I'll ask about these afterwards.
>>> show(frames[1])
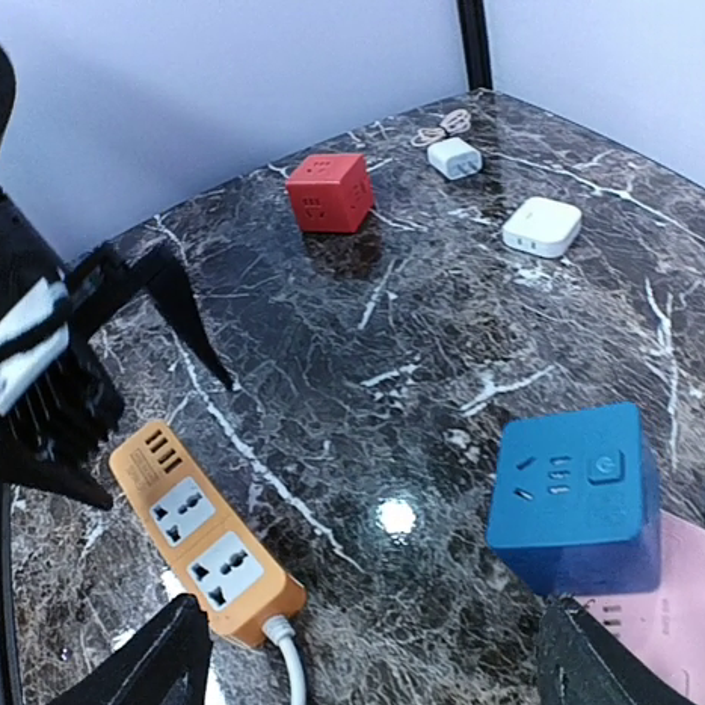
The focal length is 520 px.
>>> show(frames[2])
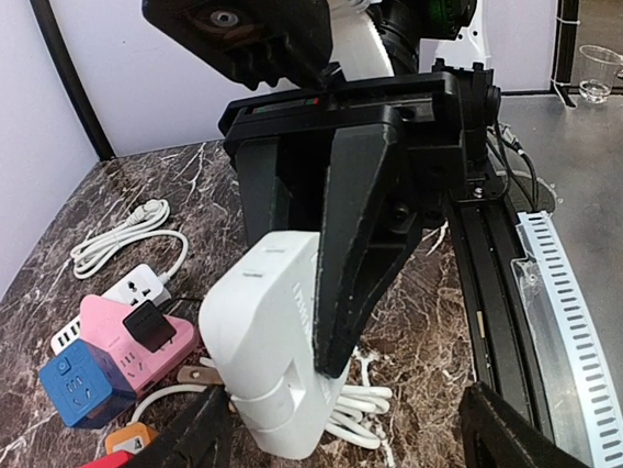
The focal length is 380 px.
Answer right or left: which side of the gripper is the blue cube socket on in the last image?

left

